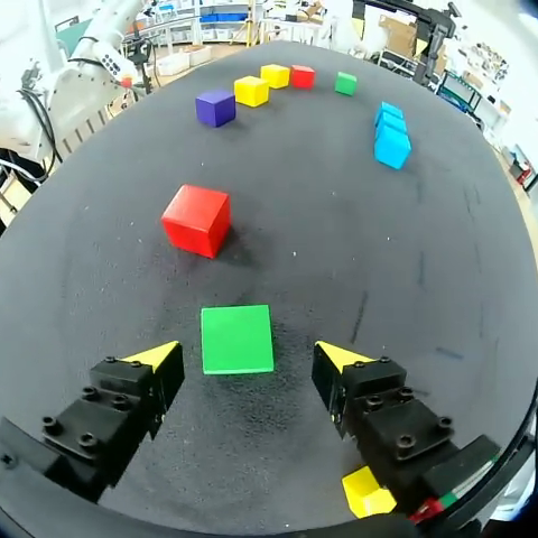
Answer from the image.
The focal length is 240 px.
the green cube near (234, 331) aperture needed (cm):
2.9
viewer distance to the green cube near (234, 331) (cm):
9.9
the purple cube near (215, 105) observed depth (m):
0.192
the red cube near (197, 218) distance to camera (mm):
124
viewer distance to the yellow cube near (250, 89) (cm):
21.8
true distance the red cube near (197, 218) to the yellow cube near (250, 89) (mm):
198
